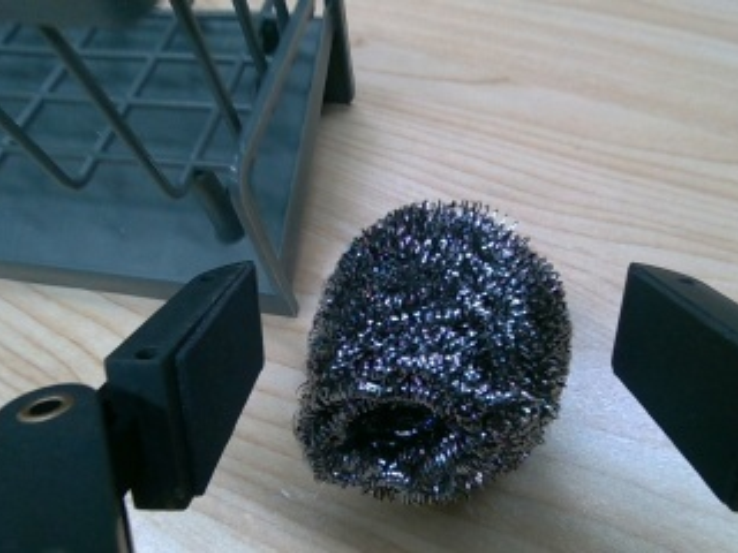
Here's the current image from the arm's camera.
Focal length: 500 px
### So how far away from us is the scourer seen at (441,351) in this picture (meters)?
about 0.088 m

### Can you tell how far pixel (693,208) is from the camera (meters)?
about 0.157 m

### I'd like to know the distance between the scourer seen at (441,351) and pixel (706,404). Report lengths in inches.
about 1.6 in

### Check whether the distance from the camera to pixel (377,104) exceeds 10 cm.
yes

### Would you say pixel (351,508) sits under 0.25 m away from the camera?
yes

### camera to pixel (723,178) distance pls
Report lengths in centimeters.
about 16.2 cm

